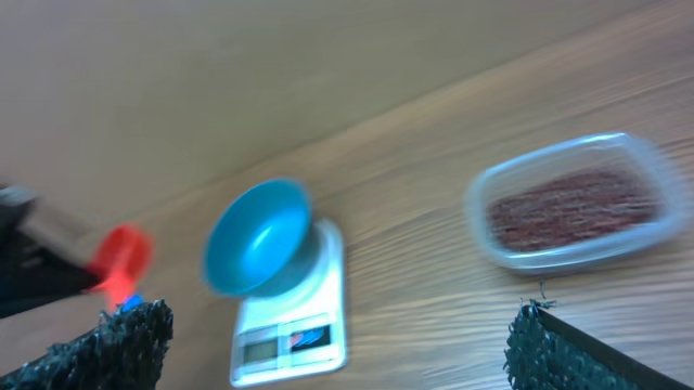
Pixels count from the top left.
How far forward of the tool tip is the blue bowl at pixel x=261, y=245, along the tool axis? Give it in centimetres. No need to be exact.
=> 37
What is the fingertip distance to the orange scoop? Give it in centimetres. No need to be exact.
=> 31
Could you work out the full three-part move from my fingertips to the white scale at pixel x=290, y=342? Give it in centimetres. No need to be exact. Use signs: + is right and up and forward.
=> -7, -27, +24
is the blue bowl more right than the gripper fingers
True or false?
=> false
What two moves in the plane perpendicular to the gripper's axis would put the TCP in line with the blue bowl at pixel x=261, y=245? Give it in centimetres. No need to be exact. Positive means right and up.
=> -12, -22
